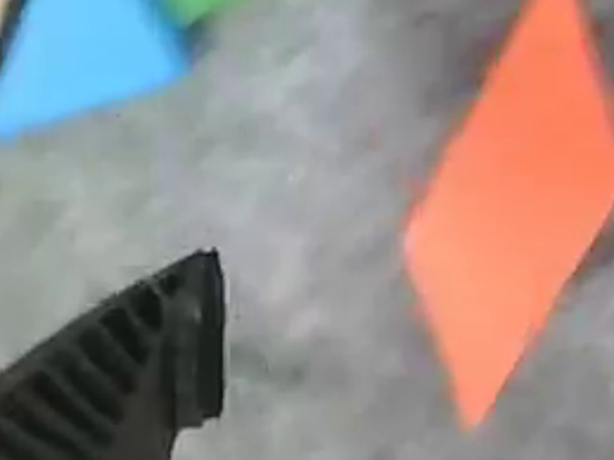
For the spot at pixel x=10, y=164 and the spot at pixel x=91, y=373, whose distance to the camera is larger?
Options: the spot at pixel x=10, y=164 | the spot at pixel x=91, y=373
the spot at pixel x=10, y=164
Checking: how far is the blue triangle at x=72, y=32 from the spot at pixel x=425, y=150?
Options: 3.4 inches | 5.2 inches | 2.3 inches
2.3 inches
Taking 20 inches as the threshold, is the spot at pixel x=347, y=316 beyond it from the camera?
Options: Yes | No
No
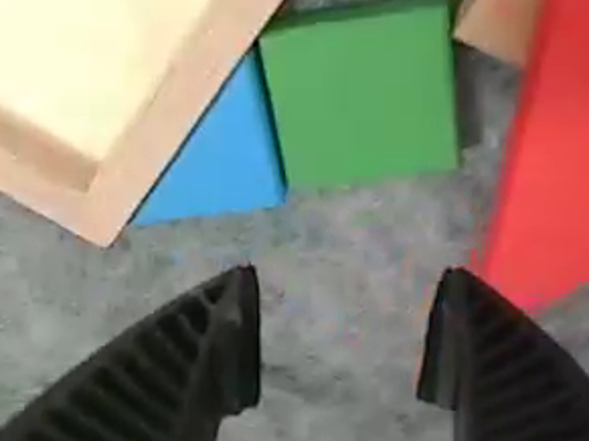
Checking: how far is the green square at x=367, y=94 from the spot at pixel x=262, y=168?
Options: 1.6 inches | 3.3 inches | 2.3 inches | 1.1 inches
1.1 inches
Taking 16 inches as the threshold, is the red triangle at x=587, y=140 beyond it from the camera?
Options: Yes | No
No
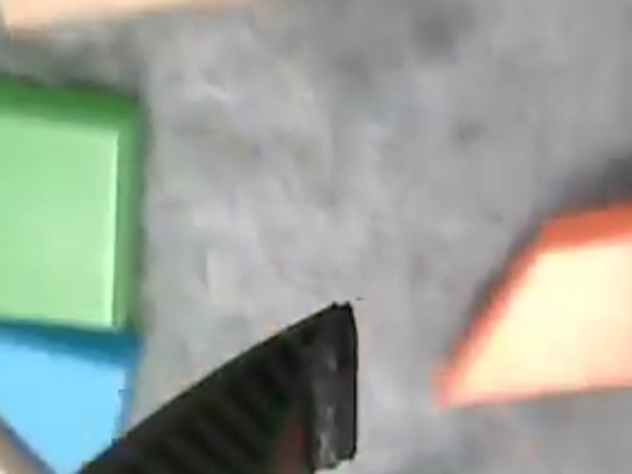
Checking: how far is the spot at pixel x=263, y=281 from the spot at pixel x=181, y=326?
0.7 inches
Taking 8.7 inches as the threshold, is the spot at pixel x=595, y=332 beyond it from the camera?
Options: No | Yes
No
